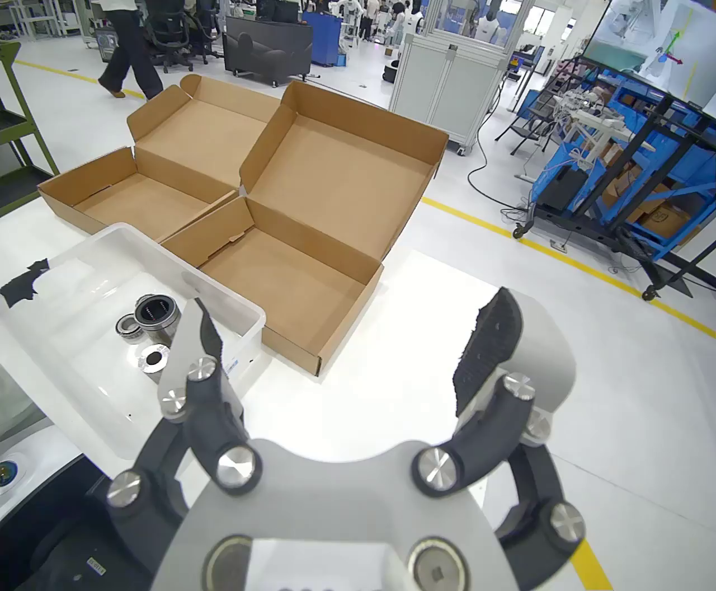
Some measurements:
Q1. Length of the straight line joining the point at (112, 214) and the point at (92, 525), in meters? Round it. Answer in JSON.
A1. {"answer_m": 0.61}

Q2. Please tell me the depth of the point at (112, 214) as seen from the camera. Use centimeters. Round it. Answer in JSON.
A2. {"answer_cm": 53}

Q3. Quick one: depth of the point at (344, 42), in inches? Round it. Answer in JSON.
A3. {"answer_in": 168}

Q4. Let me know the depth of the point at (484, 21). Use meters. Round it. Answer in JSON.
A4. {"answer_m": 2.17}

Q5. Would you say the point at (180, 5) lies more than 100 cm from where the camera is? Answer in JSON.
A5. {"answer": true}

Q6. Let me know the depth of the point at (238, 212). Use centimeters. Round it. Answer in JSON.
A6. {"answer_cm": 52}

